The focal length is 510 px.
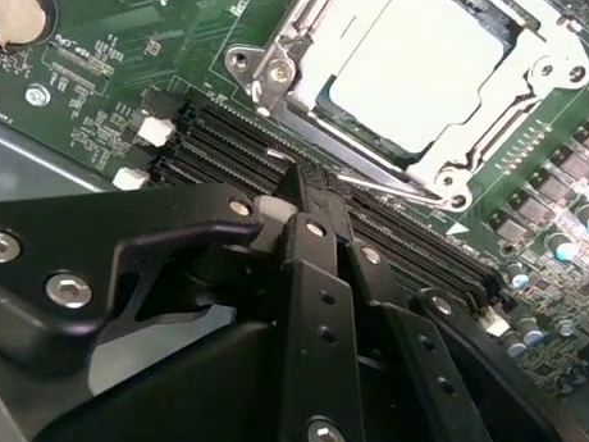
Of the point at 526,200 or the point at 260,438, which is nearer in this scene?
the point at 260,438

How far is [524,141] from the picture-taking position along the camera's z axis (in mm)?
178

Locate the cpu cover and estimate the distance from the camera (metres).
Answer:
(297, 39), 0.155 metres

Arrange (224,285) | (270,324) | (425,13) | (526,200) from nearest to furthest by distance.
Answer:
(270,324)
(224,285)
(425,13)
(526,200)

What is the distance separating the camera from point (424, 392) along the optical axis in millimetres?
80

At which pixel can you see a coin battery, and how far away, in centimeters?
[13, 10], 14.8 centimeters

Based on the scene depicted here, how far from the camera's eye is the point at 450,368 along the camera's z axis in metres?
0.090

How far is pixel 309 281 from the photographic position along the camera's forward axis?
0.095 meters

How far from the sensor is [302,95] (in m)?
0.163

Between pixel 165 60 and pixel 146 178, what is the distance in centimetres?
3.9

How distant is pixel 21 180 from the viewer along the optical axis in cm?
16.2

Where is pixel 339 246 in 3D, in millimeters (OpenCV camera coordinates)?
(11, 6, 127)

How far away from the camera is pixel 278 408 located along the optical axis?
0.212ft

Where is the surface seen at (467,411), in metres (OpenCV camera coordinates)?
(0.027, 0.030, 0.081)

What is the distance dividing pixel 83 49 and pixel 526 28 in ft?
0.451

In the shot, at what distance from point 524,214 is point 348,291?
114 millimetres

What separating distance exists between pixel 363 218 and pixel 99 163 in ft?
0.323

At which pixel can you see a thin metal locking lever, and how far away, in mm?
(375, 185), 186 mm

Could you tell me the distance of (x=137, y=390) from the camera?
65 mm

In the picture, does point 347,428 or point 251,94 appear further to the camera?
point 251,94
